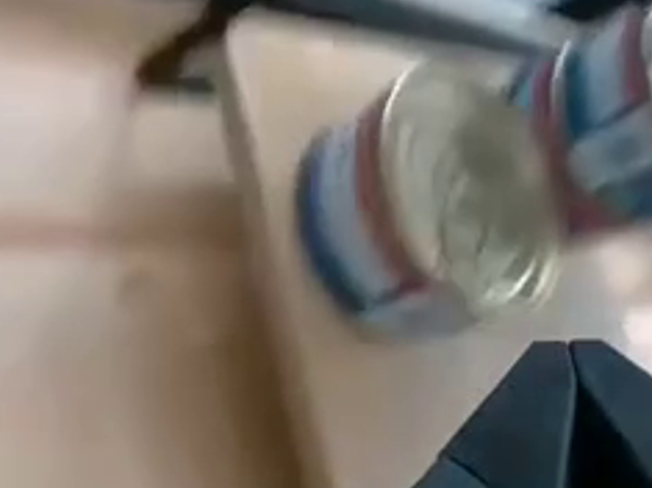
[request] Camera distance of the spot at (153, 84)? Roughly is fine.
[reply] About 0.32 m.
[request] I want to know how far the spot at (231, 331) is from the spot at (389, 350). Roughly is fine.
[reply] About 0.06 m.
[request] please estimate depth for the spot at (54, 195)
Roughly is fine.
[reply] About 0.29 m.
[request] What depth does the camera see the spot at (389, 350) at? Roughly is fine.
[reply] About 0.30 m.
[request] From where this photo was taken, how far away is the spot at (511, 231)? Roughly is fine.
[reply] About 0.29 m.
[request] For this image, determine the depth of the spot at (231, 331). Roughly is fine.
[reply] About 0.31 m.
[request] Need depth of the spot at (195, 436) from the camera. Roughly is fine.
[reply] About 0.29 m.
